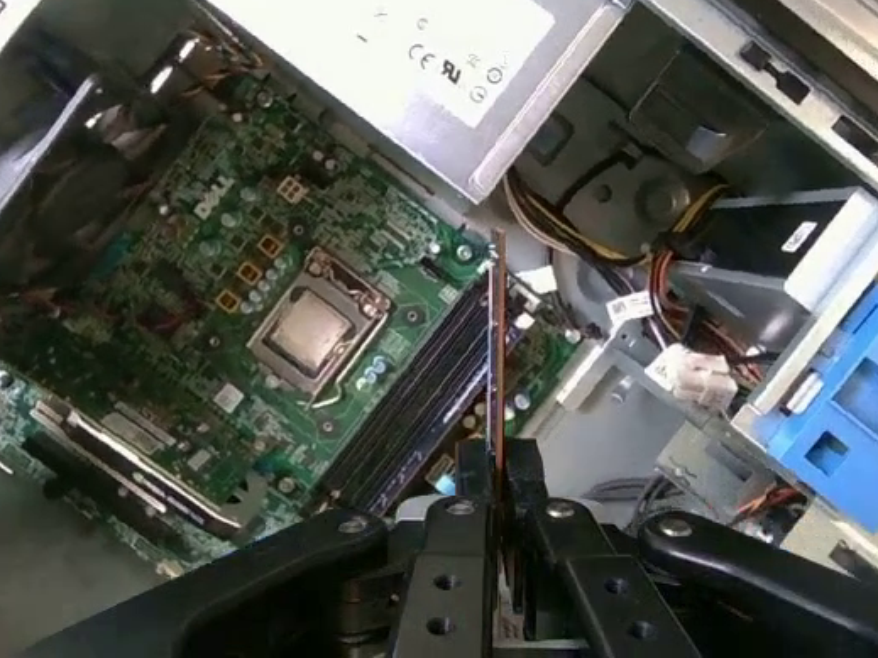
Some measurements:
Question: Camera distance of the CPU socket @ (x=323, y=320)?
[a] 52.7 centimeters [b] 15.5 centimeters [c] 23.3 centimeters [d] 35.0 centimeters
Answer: [d] 35.0 centimeters

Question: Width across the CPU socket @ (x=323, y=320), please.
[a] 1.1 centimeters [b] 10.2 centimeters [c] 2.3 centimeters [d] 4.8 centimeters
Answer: [d] 4.8 centimeters

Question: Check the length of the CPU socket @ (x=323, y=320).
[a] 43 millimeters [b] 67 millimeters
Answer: [b] 67 millimeters

